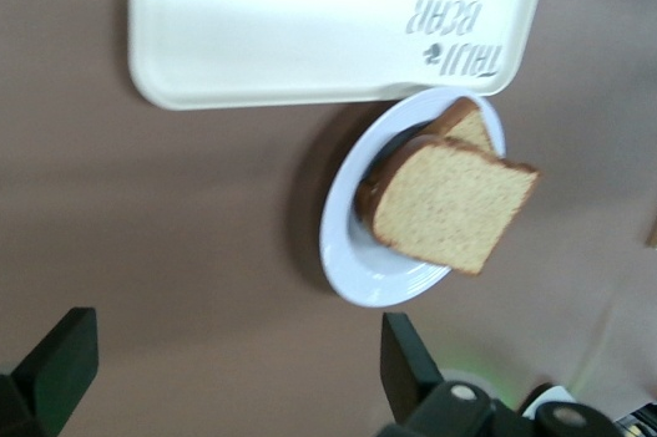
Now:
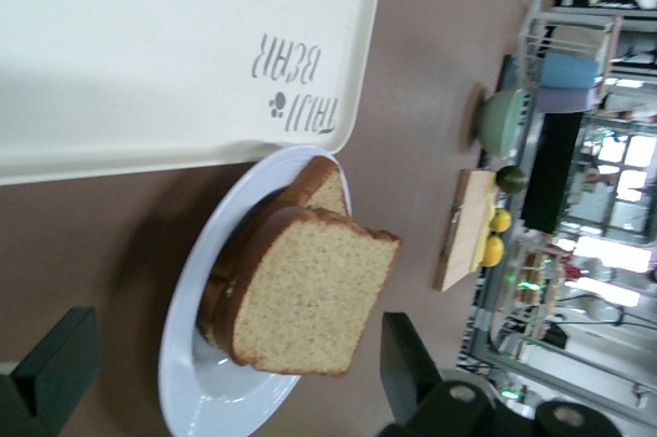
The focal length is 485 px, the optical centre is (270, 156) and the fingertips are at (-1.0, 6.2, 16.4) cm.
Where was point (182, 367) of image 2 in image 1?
[340, 242]
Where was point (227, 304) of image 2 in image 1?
[372, 200]
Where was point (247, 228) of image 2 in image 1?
[393, 148]
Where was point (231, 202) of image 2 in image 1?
[377, 128]
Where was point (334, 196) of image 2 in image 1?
[476, 130]
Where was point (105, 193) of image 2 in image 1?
[291, 117]
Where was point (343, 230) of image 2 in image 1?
[473, 157]
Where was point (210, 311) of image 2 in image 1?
[364, 205]
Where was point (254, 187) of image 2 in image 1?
[399, 118]
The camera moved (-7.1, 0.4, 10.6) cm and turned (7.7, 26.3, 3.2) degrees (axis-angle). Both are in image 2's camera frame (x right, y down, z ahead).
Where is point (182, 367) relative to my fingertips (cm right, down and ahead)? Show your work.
Match in image 1: (340, 242)
Lens distortion: small
With the camera's turn undone = (340, 242) rotated by (-7.7, -26.3, -3.2) degrees = (117, 319)
Shift in x = 117 - 182 = -65 px
Pixels from centre = 117 - 270 = -153 px
Depth = (focal length * move right - pixels from centre * move ahead) / shift = (485 * (-7.1) - (-153) * 10.6) / (-65) = (-3443.5 - (-1621.8)) / (-65) = -1821.7 / (-65) = 28.0 cm
Right of the camera = (x - centre x) * depth / focal length = (182 - 270) * 28.0 / 485 = -5.1 cm
Down from the camera = (y - centre y) * depth / focal length = (367 - 156) * 28.0 / 485 = 12.2 cm
Offset = (right, down, depth) - fingertips = (-5.1, 12.2, 28.0) - (-1.0, 6.2, 16.4) = (-4.1, 6.0, 11.6) cm
Would closing now pinch that exact spot? no
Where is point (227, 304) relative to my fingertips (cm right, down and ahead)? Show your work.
Match in image 1: (372, 200)
Lens distortion: small
With the camera's turn undone = (372, 200) rotated by (-7.7, -26.3, -3.2) degrees = (149, 269)
Shift in x = 149 - 227 = -78 px
Pixels from centre = 149 - 270 = -121 px
Depth = (focal length * move right - pixels from centre * move ahead) / shift = (485 * (-7.1) - (-121) * 10.6) / (-78) = (-3443.5 - (-1282.6)) / (-78) = -2160.9 / (-78) = 27.7 cm
Right of the camera = (x - centre x) * depth / focal length = (227 - 270) * 27.7 / 485 = -2.5 cm
Down from the camera = (y - centre y) * depth / focal length = (304 - 156) * 27.7 / 485 = 8.5 cm
Offset = (right, down, depth) - fingertips = (-2.5, 8.5, 27.7) - (-1.0, 6.2, 16.4) = (-1.5, 2.3, 11.3) cm
Would closing now pinch that exact spot? no
